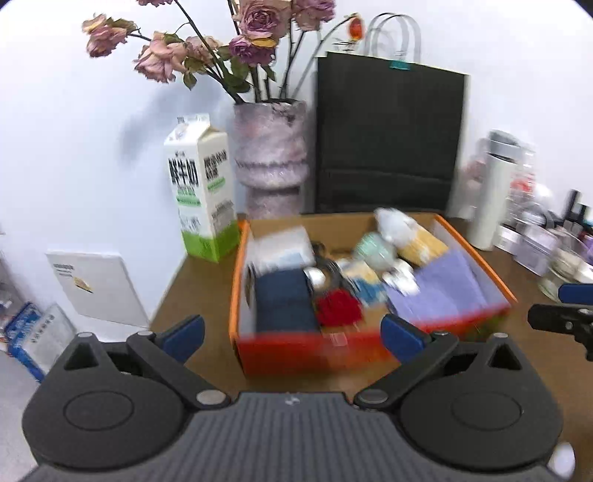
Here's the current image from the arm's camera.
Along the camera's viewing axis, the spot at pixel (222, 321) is 0.34 metres out.
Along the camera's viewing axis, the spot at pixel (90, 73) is 0.43 metres out.
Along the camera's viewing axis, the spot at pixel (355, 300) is 0.33 metres out.
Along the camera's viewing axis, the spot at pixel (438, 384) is 0.06 metres out.
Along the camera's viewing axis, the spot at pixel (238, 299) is 0.27 metres out.
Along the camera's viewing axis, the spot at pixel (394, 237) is 0.37 metres out.
